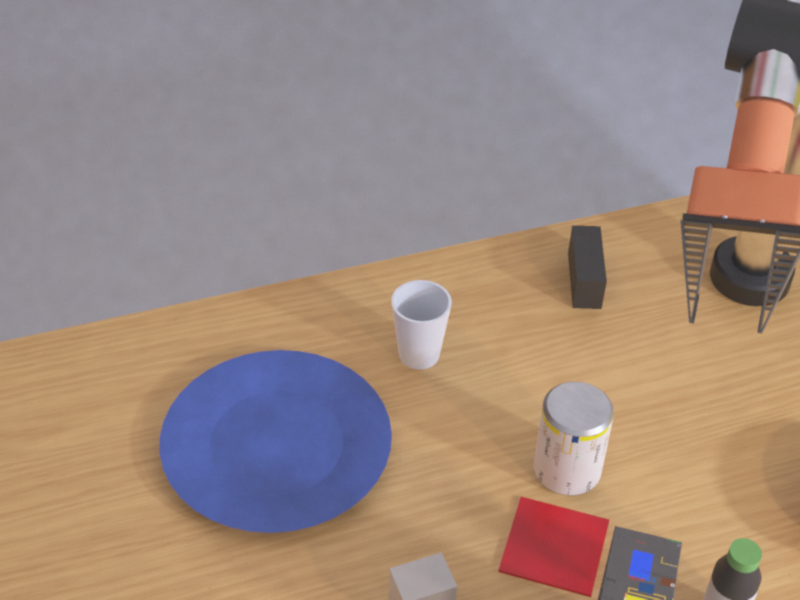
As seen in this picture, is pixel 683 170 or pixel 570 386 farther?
pixel 683 170

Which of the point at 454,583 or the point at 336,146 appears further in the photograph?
the point at 336,146

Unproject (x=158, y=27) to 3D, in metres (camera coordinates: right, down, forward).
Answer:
(-0.601, -0.679, 3.279)

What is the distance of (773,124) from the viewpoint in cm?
120.6

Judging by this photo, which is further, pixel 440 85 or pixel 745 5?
pixel 440 85

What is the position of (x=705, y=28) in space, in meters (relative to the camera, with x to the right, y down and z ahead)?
(0.770, -0.684, 3.323)

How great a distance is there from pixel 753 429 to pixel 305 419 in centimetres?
50.8

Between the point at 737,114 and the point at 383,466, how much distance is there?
52.4 cm

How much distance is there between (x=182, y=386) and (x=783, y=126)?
0.727 metres

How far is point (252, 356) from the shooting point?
1537mm

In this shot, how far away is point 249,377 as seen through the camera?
1.519 metres

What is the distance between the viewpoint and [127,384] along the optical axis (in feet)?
4.992

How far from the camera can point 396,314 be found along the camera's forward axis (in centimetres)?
148.9

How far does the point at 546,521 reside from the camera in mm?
1395

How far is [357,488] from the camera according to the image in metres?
1.408

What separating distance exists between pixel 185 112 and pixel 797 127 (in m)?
1.853

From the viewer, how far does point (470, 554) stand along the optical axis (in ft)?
4.491
